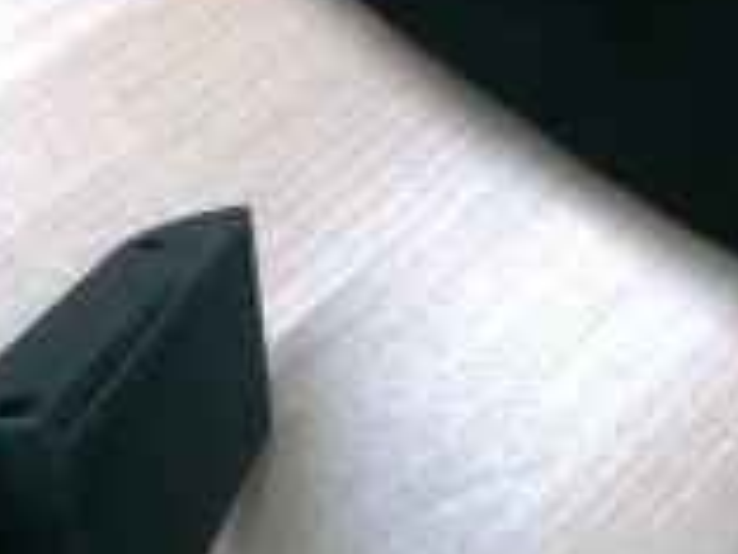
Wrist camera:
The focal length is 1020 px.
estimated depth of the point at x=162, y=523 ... 3.0 inches
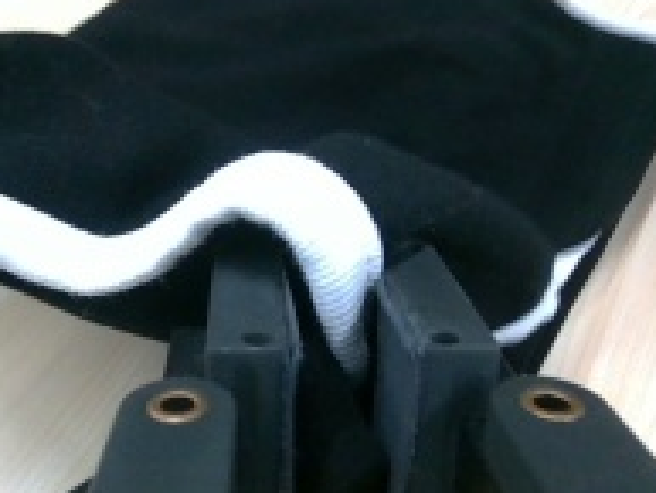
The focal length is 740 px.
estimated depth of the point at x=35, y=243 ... 3.6 inches
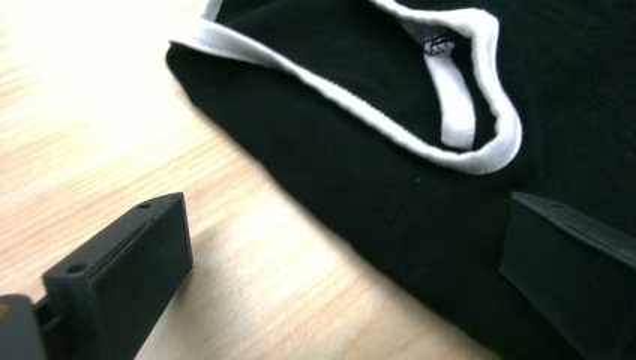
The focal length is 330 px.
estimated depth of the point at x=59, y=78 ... 5.3 inches
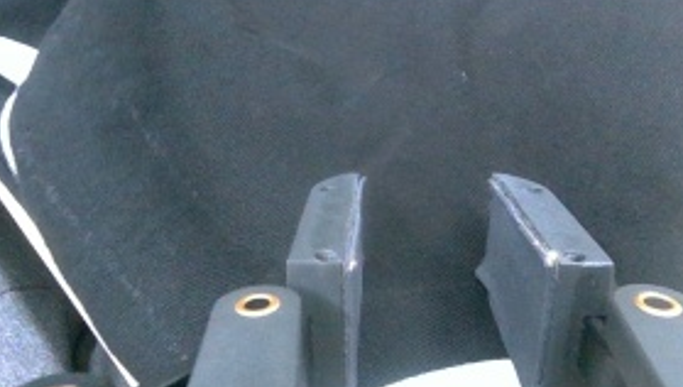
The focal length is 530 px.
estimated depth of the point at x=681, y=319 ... 2.5 inches
